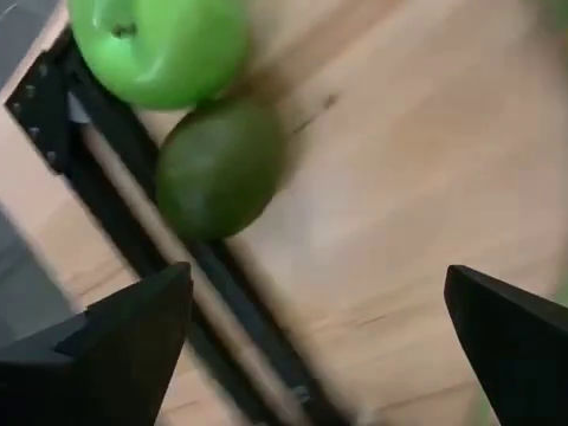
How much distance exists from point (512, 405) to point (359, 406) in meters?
0.223

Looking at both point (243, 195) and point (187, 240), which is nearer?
point (243, 195)

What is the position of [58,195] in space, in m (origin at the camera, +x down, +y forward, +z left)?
(-0.014, 0.316, 0.184)

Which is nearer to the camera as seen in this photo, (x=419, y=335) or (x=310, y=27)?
(x=310, y=27)

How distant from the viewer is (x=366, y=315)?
9.85 inches

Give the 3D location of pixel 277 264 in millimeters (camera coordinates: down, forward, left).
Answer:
(35, 262, 4)

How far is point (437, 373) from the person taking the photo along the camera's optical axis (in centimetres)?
24.5

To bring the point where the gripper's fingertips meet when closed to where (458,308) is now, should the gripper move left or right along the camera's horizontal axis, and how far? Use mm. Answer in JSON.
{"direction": "right", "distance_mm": 33}

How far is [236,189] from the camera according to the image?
21.3cm

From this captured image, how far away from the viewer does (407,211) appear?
0.217 meters

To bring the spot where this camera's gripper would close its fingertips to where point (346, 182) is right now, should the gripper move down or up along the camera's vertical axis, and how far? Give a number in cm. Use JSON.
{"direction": "up", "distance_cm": 3.8}

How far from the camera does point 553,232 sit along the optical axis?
19.3 centimetres

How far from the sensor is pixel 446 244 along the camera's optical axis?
21.5 centimetres

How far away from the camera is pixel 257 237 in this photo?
0.261 metres

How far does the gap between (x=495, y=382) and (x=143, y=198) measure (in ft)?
0.811

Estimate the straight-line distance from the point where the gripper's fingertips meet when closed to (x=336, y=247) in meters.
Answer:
0.134

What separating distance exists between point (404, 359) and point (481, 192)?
122mm

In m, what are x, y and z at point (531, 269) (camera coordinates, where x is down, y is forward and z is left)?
(0.030, 0.203, -0.135)

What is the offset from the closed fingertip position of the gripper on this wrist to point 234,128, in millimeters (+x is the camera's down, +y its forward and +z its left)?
(-65, 97, 39)

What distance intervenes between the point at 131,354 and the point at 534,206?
200 mm

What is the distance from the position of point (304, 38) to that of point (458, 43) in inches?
3.08

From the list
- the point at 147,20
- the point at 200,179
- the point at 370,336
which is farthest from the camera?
the point at 370,336

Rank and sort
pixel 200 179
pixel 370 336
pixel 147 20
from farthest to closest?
pixel 370 336 → pixel 200 179 → pixel 147 20

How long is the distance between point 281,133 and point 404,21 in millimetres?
87

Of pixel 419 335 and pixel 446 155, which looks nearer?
pixel 446 155

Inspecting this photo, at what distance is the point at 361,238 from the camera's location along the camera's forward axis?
0.766 ft

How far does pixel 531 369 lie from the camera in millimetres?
73
